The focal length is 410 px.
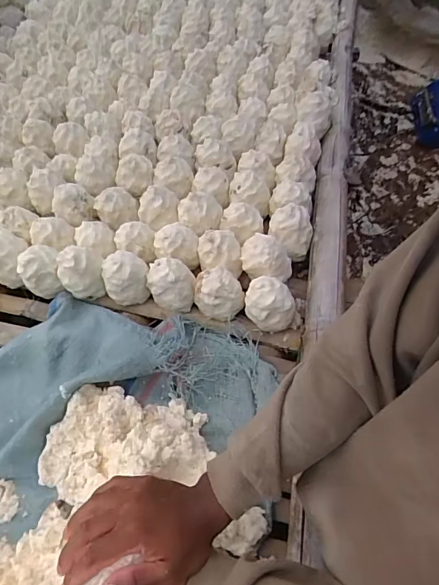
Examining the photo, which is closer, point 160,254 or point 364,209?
point 160,254

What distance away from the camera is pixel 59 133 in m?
0.938

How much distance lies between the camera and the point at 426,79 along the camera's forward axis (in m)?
2.211

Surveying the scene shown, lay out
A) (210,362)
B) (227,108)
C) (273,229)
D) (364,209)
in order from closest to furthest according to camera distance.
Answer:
(210,362) → (273,229) → (227,108) → (364,209)

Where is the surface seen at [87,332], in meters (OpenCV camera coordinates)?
(-0.241, 0.074, 0.759)

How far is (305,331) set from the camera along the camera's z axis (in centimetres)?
72.0

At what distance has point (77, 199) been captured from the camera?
849 mm

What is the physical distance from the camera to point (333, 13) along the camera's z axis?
1.261 meters

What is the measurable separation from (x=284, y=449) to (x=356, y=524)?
91 mm

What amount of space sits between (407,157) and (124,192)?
160.0cm

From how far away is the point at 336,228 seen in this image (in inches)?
31.26

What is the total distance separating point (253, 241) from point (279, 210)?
0.090m

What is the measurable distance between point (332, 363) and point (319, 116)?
0.732 m

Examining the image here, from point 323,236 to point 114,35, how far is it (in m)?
0.923

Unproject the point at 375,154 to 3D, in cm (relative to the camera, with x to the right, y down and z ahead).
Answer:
(72.9, -64.6, 194.5)

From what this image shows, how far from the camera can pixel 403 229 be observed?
70.71 inches

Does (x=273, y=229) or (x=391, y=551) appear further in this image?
(x=273, y=229)

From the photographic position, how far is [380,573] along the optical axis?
0.344 metres

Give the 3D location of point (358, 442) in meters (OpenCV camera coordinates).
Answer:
(0.133, 0.143, 0.398)

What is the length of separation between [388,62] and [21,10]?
1.852 meters

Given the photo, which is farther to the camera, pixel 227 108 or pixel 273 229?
pixel 227 108

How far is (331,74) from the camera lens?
1100 millimetres

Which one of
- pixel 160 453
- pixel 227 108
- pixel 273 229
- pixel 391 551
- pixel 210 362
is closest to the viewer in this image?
pixel 391 551
